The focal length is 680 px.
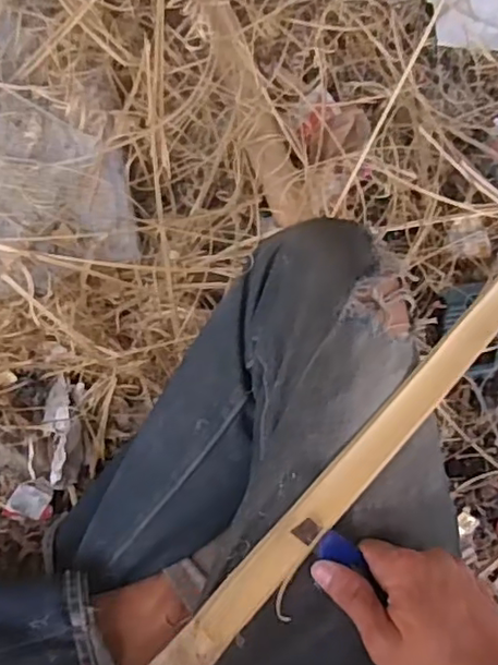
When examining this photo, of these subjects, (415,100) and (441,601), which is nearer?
(441,601)

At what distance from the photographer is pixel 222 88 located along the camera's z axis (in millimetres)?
688

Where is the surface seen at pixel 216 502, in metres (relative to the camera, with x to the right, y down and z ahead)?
(-0.028, 0.145, 0.569)

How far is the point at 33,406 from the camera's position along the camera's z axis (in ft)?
2.25

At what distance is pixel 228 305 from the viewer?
563 mm

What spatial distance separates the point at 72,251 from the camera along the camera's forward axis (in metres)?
0.67

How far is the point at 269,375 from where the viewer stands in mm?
506

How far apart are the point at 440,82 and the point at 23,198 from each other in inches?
19.17

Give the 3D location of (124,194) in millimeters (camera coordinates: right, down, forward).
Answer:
(-122, -134, 665)

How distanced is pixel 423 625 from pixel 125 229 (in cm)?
45.4

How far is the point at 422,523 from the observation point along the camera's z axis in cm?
46.5

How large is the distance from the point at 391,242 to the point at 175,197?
25.0cm

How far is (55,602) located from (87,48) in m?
0.51

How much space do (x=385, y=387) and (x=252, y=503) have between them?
0.13m

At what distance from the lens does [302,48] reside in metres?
0.74

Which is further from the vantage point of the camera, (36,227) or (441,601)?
(36,227)

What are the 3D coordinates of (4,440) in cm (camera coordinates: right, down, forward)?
(-24.3, 10.8, 65.9)

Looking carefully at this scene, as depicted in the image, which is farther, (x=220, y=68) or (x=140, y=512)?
(x=220, y=68)

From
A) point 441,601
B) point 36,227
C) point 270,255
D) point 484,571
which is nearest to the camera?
point 441,601

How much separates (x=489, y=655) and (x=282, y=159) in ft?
1.60

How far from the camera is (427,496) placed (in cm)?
47.6

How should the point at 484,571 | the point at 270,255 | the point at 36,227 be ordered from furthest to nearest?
1. the point at 484,571
2. the point at 36,227
3. the point at 270,255

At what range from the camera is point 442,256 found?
783mm
